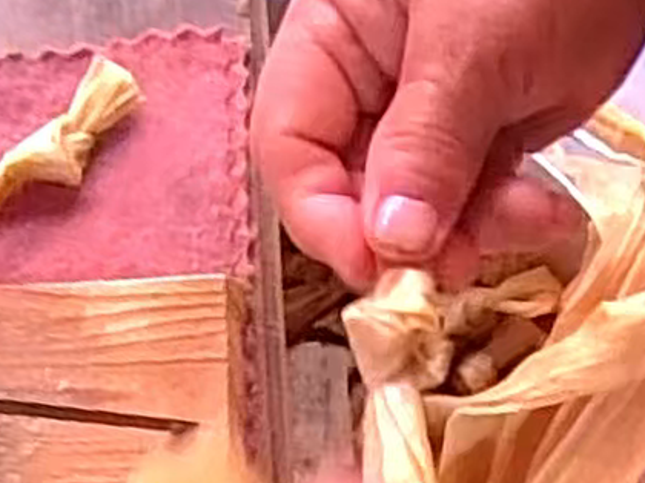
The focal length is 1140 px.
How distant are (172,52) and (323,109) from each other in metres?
0.16

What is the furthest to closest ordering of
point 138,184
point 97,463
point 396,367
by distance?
point 138,184
point 97,463
point 396,367

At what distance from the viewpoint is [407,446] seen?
238 millimetres

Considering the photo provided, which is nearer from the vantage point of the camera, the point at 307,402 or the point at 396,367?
the point at 396,367

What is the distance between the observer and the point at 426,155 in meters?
0.25

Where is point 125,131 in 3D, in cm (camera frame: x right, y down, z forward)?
(-6.9, -3.9, 40.8)

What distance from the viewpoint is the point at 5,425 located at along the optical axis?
14.55 inches

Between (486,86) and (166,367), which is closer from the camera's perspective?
(486,86)

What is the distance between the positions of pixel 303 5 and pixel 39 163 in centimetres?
15.9

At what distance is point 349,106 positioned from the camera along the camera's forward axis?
0.27 metres

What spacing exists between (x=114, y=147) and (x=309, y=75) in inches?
6.18

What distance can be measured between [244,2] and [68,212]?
10.1 cm

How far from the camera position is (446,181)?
254 millimetres

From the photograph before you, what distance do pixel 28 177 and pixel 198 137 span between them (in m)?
0.06

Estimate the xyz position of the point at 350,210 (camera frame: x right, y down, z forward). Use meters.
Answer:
(0.007, -0.007, 0.264)

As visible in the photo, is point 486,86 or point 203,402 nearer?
point 486,86

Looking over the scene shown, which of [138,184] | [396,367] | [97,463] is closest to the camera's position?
[396,367]

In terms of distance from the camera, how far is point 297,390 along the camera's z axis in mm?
396

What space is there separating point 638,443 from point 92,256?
19.8cm

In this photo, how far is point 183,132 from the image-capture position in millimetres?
409

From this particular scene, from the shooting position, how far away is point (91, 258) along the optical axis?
1.316ft

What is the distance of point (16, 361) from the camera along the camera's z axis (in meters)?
0.38

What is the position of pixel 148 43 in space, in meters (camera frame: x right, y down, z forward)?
(-0.063, -0.072, 0.416)
